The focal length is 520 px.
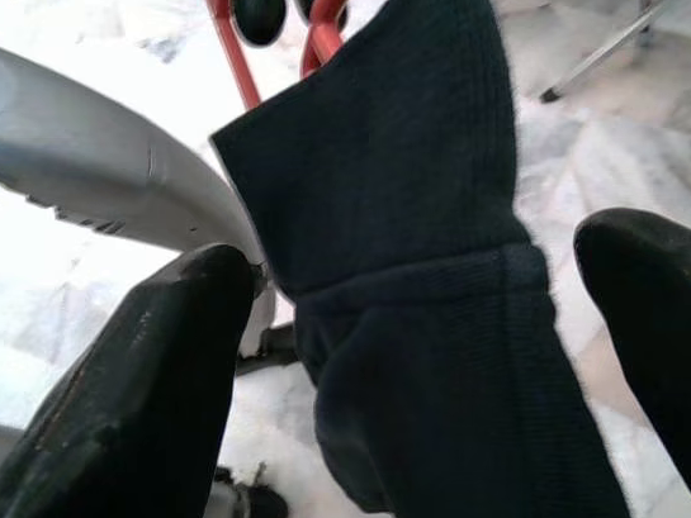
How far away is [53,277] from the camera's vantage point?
1026 mm

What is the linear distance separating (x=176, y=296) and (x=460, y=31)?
0.209 ft

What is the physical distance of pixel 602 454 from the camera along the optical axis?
0.07m

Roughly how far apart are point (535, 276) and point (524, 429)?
24 millimetres

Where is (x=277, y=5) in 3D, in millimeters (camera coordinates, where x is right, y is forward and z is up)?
(-25, 187, 92)

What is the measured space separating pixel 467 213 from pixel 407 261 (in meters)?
0.02

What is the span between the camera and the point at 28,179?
32.6 cm

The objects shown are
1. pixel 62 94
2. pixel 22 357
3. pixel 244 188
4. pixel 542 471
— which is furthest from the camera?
pixel 22 357

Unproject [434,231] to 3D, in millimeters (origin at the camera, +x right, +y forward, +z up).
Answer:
(16, 94, 5)

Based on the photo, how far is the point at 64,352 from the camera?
38.17 inches

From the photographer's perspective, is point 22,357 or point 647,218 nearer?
point 647,218

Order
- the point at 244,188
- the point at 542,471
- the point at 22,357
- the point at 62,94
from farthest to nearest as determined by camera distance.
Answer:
the point at 22,357 > the point at 62,94 > the point at 244,188 > the point at 542,471

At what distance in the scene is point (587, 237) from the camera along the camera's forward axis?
0.10 m

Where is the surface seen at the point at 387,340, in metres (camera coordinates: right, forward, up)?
(0.009, 0.105, -0.017)

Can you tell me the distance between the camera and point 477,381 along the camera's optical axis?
3.18 inches

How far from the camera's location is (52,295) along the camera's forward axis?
1.01 m

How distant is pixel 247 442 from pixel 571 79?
95.7cm

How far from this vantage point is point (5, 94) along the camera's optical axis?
1.020ft

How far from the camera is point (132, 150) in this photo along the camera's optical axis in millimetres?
354

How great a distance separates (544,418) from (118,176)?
339 millimetres

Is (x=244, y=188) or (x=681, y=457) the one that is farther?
(x=244, y=188)

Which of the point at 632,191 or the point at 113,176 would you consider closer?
the point at 113,176

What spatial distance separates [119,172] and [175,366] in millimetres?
319
